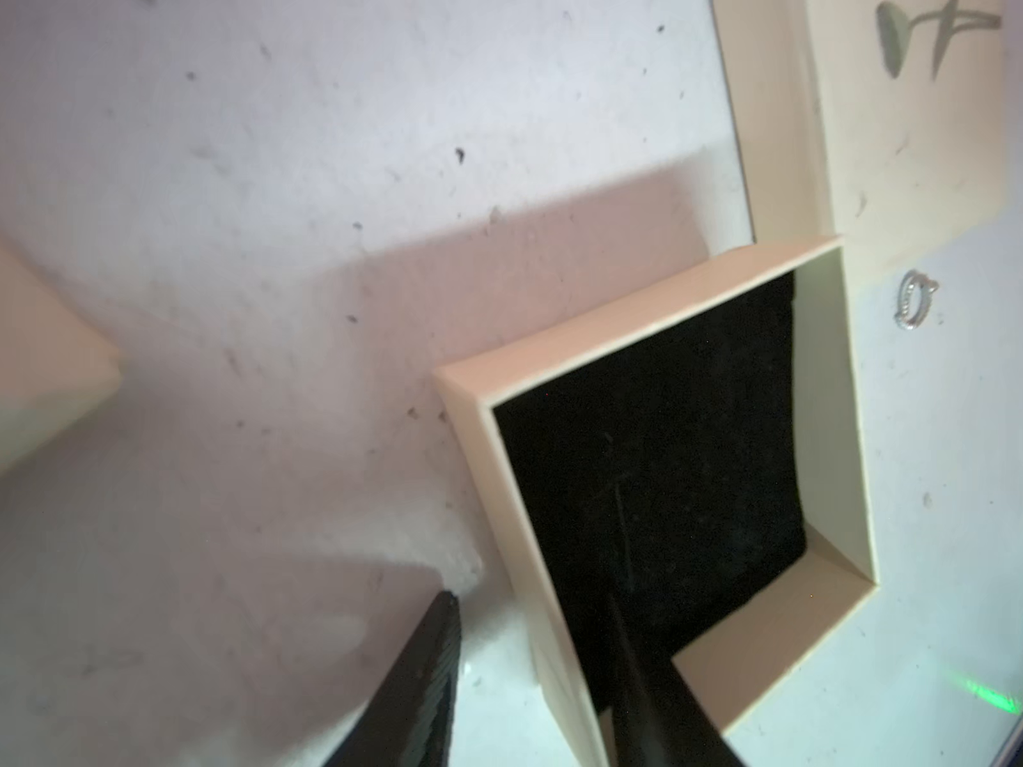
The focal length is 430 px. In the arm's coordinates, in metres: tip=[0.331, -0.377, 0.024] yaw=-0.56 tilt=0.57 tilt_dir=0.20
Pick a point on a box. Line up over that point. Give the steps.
Box: at (755, 645)
Going straight down, the gripper lands at: (530, 620)
Error right in the image: about 0.059 m
Error up in the image: about -0.016 m
Image right, in the arm's axes = (cos(yaw), sin(yaw)) = (cos(-0.56), sin(-0.56)) = (0.847, -0.531)
Image up, in the arm's axes = (-sin(yaw), cos(yaw)) = (0.531, 0.847)
Move = error right * image right + error up * image up = 0.059 * (0.847, -0.531) + (-0.016) * (0.531, 0.847) = (0.041, -0.045) m
New position = tip + move = (0.331, -0.377) + (0.041, -0.045) = (0.372, -0.422) m
Distance to move = sqrt(0.041^2 + (-0.045)^2) = 0.061 m
Lined up before the move (within 0.02 m)? 0.061 >= 0.02, so no
